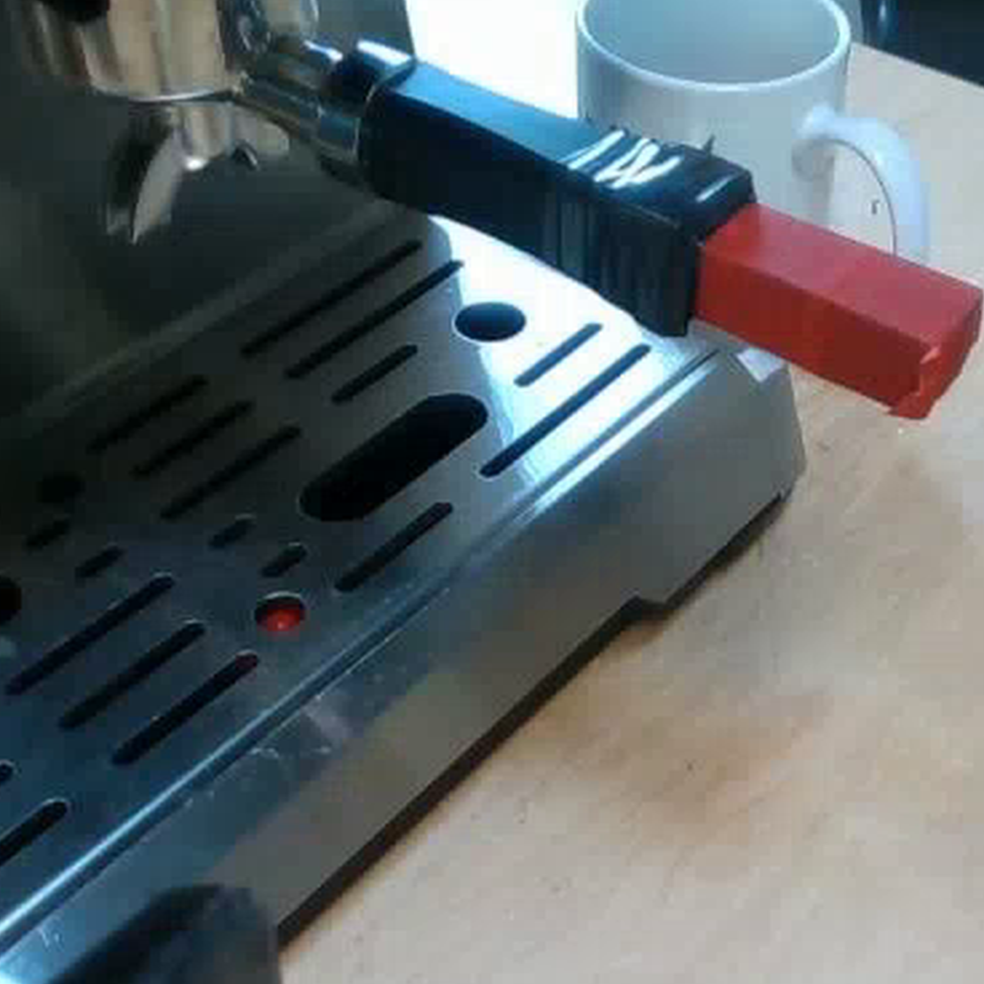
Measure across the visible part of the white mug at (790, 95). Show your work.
Physical size ≈ 10.9 cm
Edges: (590, 0), (911, 153)
Size in the image = √((911 − 590)² + (153 − 0)²) = 356 px
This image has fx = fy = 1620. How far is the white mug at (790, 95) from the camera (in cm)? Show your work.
Depth = focal length × physical size / size in the image = 1620 × 10.9 / 356 = 49.6 cm
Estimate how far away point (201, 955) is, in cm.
10.3
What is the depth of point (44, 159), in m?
0.363
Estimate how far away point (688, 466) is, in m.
0.410
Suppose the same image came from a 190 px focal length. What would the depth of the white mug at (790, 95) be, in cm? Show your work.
Depth = focal length × physical size / size in the image = 190 × 10.9 / 356 = 5.8 cm
